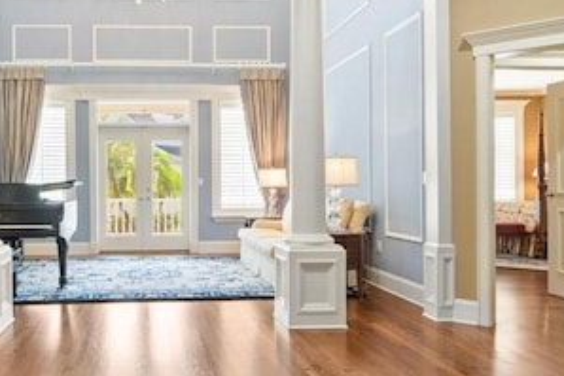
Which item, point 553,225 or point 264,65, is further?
point 264,65

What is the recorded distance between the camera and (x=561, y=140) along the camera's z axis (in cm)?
575

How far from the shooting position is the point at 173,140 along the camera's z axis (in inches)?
329

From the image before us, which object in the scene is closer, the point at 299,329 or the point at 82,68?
the point at 299,329

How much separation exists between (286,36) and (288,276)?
5058 millimetres

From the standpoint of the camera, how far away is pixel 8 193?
500 centimetres

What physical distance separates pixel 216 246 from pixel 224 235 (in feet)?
0.68

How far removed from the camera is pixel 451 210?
4.67 m

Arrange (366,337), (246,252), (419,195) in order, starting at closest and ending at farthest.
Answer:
(366,337), (419,195), (246,252)

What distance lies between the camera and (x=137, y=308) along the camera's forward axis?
4657mm

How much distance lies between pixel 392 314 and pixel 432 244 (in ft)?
2.17

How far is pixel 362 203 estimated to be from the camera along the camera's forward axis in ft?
19.9

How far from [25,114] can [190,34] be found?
2.66 metres

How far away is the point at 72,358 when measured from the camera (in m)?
3.31

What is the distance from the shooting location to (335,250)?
14.2 feet

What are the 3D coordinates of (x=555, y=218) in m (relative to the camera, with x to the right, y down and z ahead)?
(2.49, 0.28, 5.80)

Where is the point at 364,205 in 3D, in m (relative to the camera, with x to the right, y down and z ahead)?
(0.78, 0.17, 5.91)

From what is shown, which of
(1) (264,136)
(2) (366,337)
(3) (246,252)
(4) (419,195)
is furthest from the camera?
(1) (264,136)

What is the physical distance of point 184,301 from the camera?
4.99m

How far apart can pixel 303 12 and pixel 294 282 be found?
2079mm

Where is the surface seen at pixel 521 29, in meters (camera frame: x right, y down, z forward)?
(1.69, -1.17, 4.41)

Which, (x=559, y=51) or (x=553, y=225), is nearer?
(x=559, y=51)

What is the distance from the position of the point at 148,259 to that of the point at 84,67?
2939 mm
